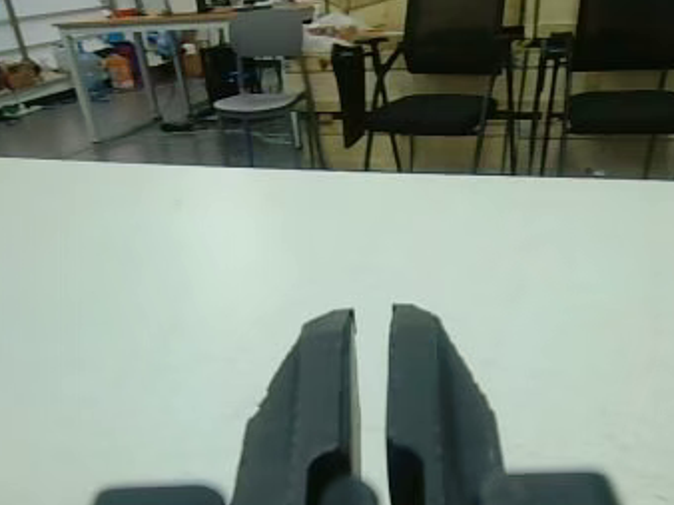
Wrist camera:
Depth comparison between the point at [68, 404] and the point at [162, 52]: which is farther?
the point at [162, 52]
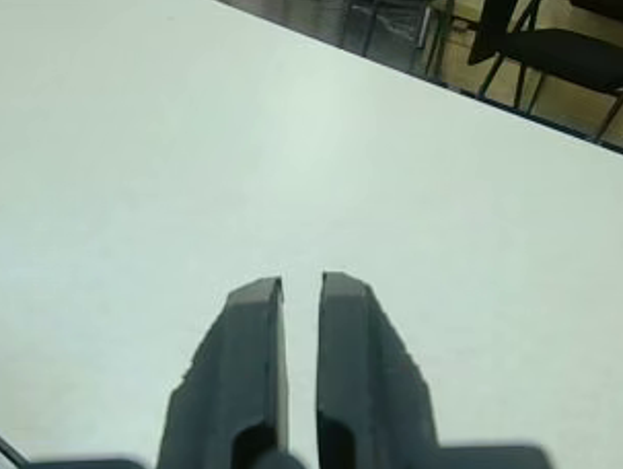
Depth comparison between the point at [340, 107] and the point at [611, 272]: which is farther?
the point at [340, 107]
